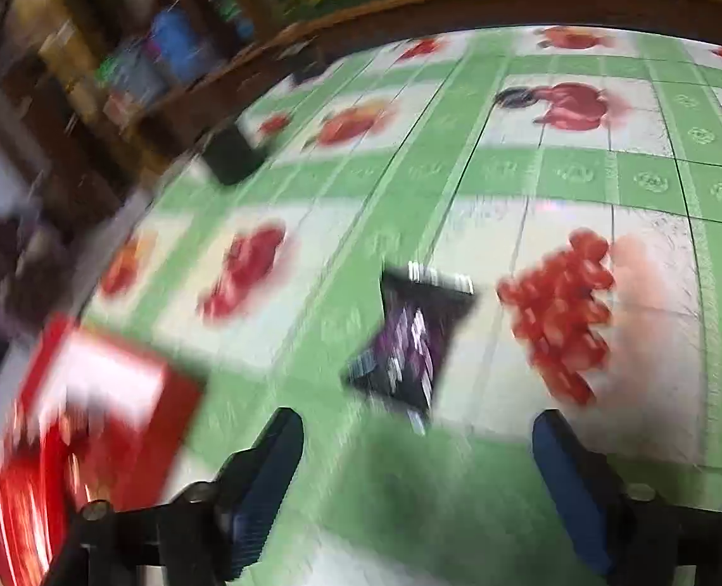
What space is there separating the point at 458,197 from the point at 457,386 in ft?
0.399

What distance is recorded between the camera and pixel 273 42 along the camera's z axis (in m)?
1.177

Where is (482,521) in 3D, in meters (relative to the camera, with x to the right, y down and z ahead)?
(0.041, 0.082, 0.117)

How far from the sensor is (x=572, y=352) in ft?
0.463

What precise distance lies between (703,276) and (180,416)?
0.282 meters

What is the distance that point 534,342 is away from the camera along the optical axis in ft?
0.497

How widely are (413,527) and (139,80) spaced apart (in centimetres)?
189.7

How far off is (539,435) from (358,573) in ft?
0.291

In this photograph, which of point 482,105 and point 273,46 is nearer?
point 482,105

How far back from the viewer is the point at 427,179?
24.9 cm

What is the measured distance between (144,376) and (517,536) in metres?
0.242

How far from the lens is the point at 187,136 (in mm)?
1512

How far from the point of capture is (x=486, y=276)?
0.597ft

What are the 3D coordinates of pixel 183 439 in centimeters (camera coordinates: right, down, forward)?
(-10.4, 8.1, 19.7)

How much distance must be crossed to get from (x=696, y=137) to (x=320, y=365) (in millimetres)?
292

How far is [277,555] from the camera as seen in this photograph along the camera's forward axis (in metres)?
0.137

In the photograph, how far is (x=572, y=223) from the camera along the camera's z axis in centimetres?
18.1

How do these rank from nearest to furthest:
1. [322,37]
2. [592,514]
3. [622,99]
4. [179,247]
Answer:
1. [592,514]
2. [622,99]
3. [179,247]
4. [322,37]

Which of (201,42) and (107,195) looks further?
(107,195)

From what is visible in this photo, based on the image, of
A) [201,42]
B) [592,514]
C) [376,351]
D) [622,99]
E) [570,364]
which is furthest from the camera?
[201,42]

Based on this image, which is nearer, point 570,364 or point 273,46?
point 570,364

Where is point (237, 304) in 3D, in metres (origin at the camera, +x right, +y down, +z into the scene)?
(-0.081, 0.007, 0.246)

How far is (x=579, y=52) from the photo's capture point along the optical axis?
30.6 cm
